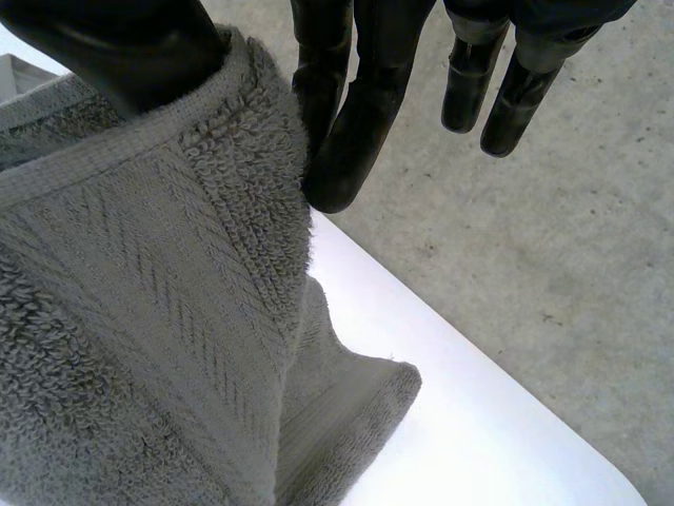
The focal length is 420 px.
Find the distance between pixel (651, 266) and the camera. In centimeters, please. 55 cm or so.
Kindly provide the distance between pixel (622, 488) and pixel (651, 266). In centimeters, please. 30 cm
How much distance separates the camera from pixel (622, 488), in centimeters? Close to 54 cm.
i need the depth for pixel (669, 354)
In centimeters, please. About 55 cm.
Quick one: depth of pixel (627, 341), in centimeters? 57 cm from the camera.
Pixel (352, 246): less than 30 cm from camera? No
